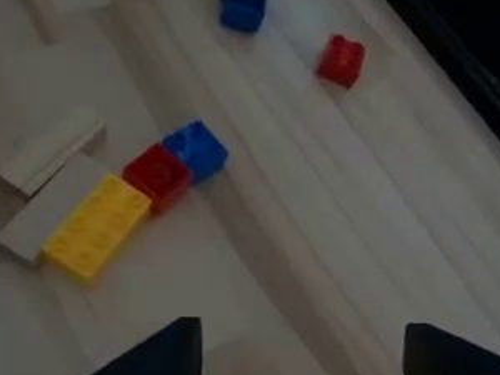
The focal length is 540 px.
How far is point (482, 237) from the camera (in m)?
0.423
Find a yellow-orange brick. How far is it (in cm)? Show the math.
Location: (95, 229)
Endpoints: (64, 267), (132, 187)
Size in the image = √((132 − 64)² + (267 − 187)²) = 105 px
Physical size ≈ 6.3 cm
Depth = focal length × physical size ÷ size in the image = 540 × 6.3 ÷ 105 = 32.4 cm
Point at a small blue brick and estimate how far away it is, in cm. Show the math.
Location: (195, 145)
Endpoints: (179, 128), (215, 172)
Size in the image = √((215 − 179)² + (172 − 128)²) = 57 px
Physical size ≈ 3.7 cm
Depth = focal length × physical size ÷ size in the image = 540 × 3.7 ÷ 57 = 35.1 cm
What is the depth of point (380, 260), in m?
0.386
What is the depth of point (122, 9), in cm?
41.4
